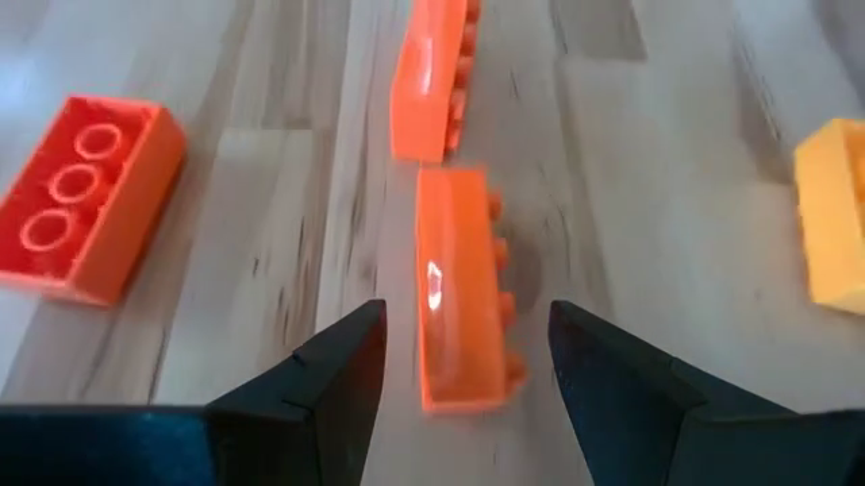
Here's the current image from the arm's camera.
Query: Would tapping the orange block near (83, 203) from the left move it closer to the middle of the image?
Result: yes
Query: If the robot visits the orange block near (83, 203) first and then the yellow-orange block near (830, 154), which way does it travel between them, left or right?
Result: right
